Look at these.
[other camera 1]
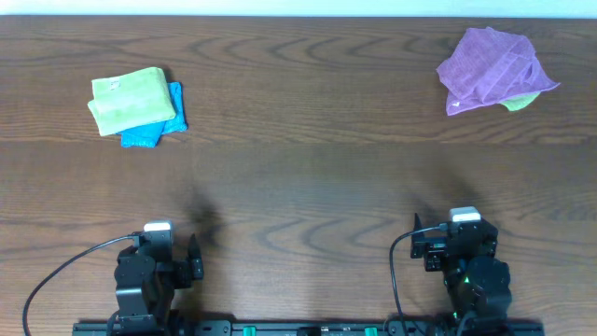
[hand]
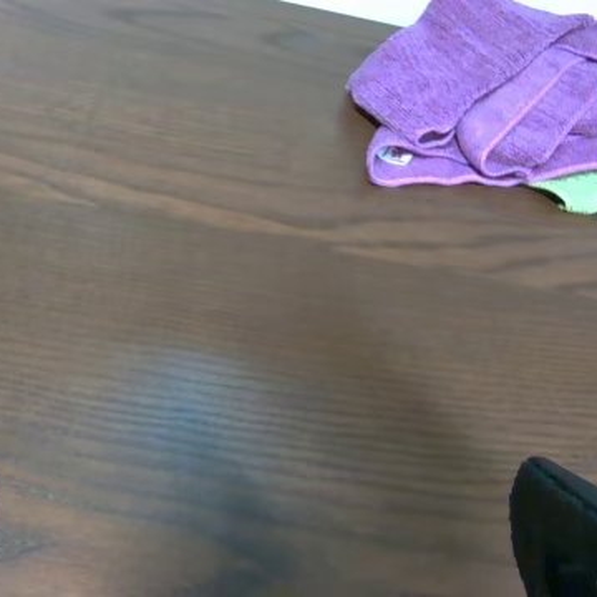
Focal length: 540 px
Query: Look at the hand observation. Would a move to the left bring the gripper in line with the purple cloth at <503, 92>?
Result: No.
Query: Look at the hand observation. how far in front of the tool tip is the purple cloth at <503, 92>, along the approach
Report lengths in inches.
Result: Close to 13.5 inches.
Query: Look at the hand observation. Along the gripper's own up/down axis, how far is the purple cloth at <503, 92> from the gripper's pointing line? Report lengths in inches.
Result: Around 1.8 inches up, I think.
